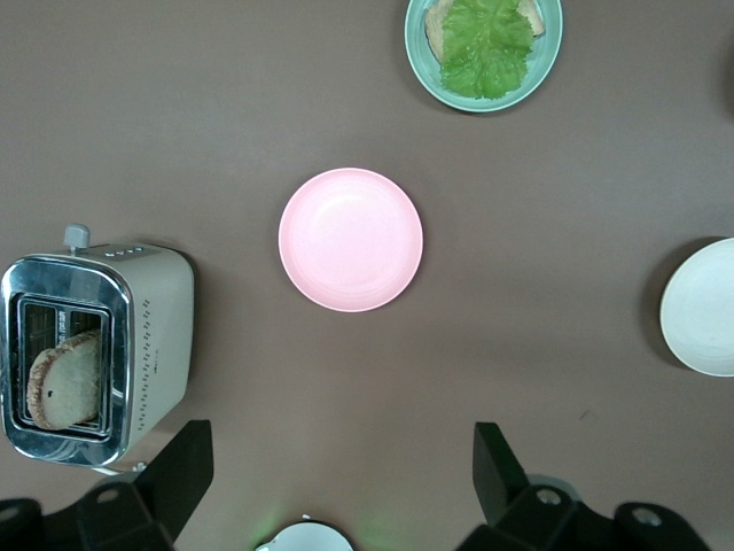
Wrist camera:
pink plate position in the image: x=352, y=240
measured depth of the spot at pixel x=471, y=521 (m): 0.700
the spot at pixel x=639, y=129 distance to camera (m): 0.596
